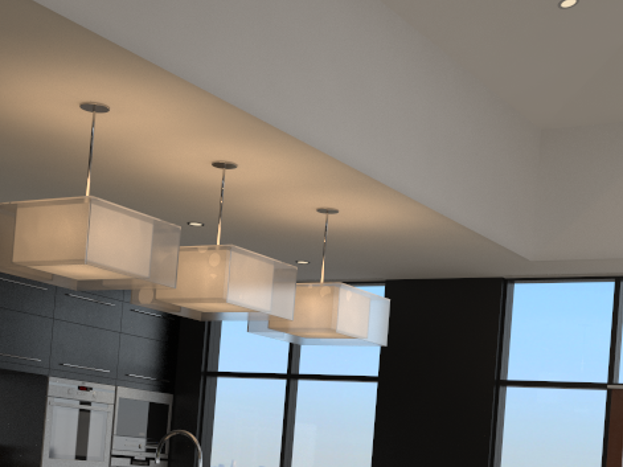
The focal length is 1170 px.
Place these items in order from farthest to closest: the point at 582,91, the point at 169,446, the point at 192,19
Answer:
the point at 169,446
the point at 582,91
the point at 192,19

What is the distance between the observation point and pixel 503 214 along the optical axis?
6.97 meters

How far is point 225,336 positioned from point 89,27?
5.41 metres

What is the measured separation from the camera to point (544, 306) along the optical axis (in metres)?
7.89

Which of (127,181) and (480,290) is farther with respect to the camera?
(480,290)

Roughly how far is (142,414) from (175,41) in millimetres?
5000

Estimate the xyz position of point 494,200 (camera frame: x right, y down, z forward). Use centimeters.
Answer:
(104, -18, 686)

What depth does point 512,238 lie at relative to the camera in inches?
279

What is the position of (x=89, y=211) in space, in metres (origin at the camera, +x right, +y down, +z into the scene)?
(-0.82, -0.08, 4.35)

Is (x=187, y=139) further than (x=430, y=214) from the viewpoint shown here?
No

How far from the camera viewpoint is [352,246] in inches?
288

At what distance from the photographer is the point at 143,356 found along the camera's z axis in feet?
29.2

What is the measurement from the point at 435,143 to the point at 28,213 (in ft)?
8.03

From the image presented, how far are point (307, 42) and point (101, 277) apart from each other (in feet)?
4.36

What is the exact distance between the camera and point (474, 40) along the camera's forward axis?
6259 millimetres

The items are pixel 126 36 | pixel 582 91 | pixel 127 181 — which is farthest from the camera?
pixel 582 91

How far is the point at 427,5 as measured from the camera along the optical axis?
585 cm

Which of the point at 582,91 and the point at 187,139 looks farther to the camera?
the point at 582,91

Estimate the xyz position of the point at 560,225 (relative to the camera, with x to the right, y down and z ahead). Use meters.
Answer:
(1.51, -0.04, 7.30)

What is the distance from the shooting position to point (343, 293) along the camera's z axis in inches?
233

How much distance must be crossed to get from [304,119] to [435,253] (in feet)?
7.96

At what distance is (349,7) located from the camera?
548 centimetres

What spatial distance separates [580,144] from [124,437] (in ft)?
12.7
